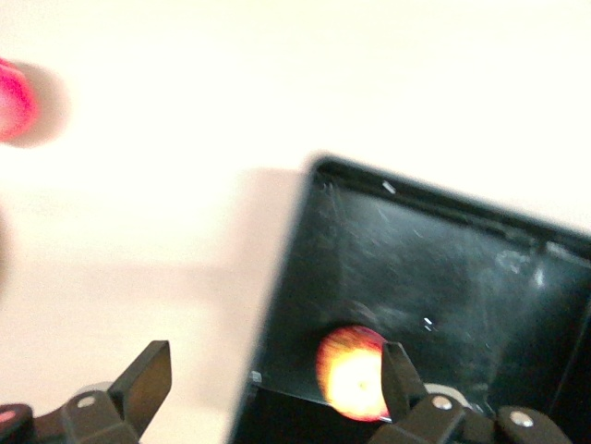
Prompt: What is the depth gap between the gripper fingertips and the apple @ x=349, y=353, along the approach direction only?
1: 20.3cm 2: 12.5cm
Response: 2

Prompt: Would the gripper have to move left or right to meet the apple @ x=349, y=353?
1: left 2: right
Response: 2

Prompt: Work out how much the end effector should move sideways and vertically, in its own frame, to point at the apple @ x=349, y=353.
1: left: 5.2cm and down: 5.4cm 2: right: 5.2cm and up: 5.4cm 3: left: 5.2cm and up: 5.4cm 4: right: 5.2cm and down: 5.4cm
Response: 4

